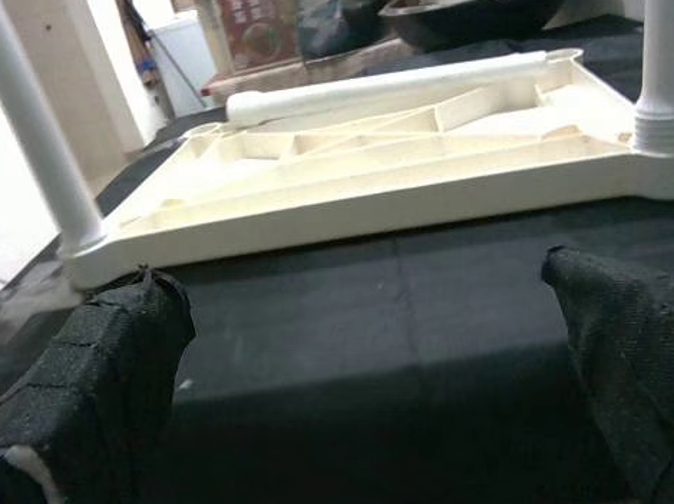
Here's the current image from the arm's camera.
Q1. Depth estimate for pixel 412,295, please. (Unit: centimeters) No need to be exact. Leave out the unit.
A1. 38

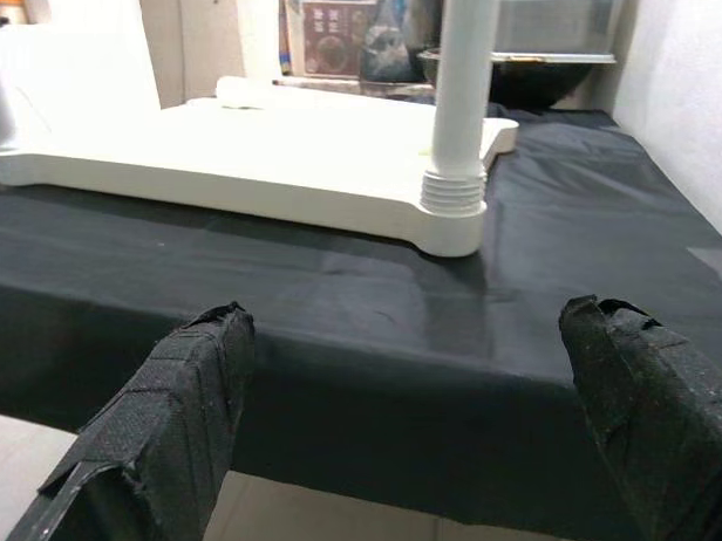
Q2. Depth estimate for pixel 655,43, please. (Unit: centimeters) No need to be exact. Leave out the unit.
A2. 70

